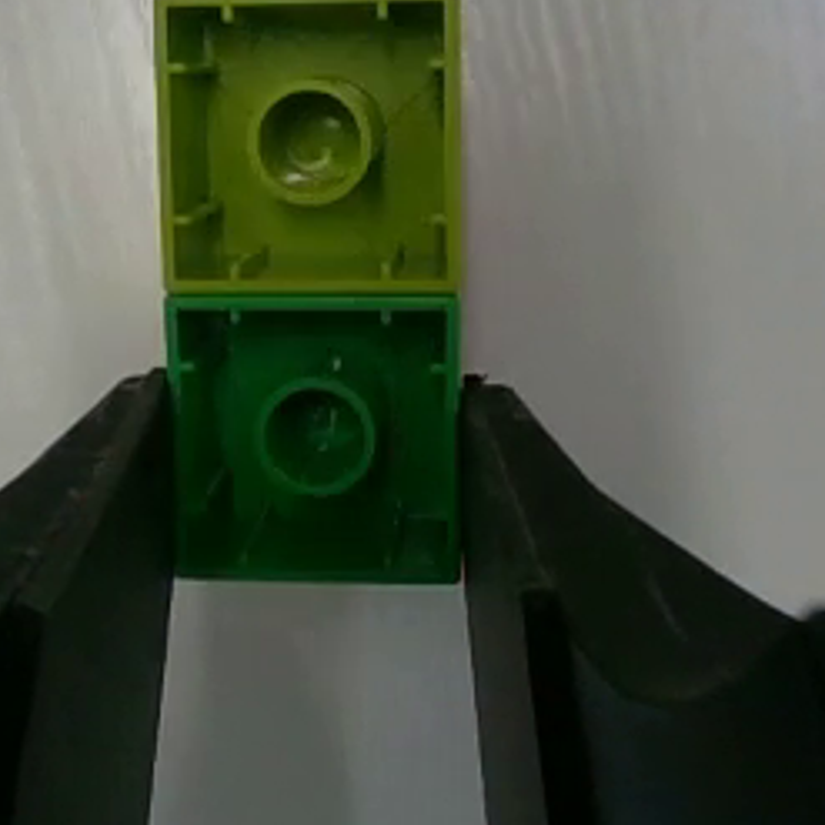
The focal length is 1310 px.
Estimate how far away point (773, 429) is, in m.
0.193
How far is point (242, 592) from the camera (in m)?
0.191
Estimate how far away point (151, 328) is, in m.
0.190
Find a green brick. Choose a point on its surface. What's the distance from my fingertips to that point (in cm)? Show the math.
Where the fingertips would meet: at (320, 419), depth ≈ 14.9 cm
Green brick: at (312, 402), depth ≈ 14.4 cm
Ahead = object depth − fingertip depth = 14.4 − 14.9 = -0.5 cm
Right of the fingertips ≈ -0.1 cm
Down from the fingertips ≈ -0.2 cm
Distance = √(ahead² + right² + down²) = √((-0.5)² + (-0.1)² + (-0.2)²) = 0.5 cm
